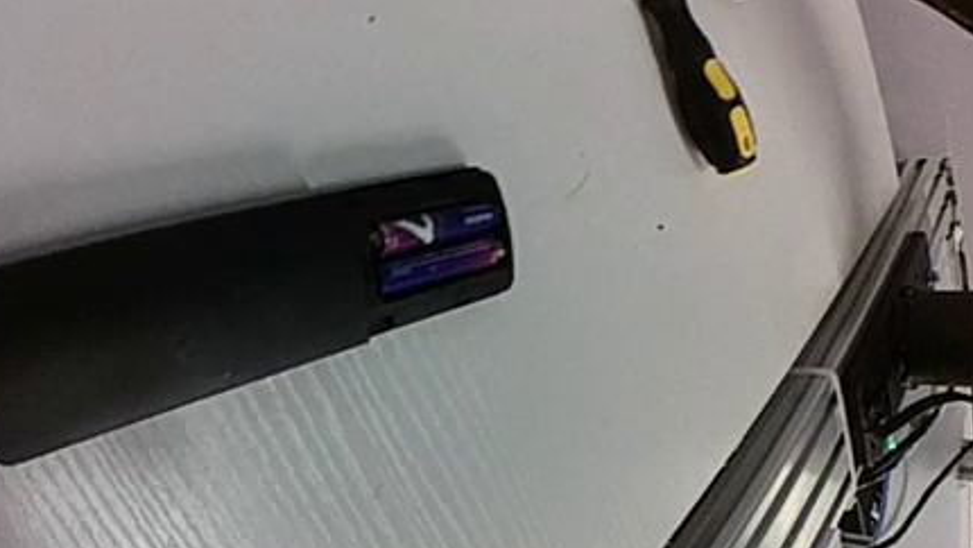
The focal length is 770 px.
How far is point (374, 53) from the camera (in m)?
0.201
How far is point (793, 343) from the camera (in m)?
0.378
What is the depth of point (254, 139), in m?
0.178
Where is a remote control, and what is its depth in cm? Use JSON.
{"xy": [184, 324], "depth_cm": 15.5}
